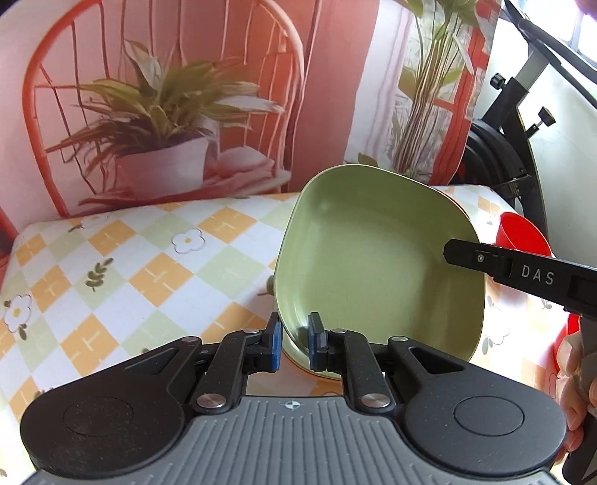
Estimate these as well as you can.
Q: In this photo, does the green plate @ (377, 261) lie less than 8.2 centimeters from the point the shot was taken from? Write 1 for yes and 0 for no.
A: 0
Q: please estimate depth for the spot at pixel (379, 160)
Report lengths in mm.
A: Roughly 584 millimeters.
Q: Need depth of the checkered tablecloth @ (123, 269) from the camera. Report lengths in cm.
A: Roughly 29.0 centimeters.
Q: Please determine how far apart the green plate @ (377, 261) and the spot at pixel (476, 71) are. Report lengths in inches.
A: Roughly 26.0 inches.
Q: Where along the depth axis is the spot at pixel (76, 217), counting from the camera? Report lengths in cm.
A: Roughly 36.6 centimeters.
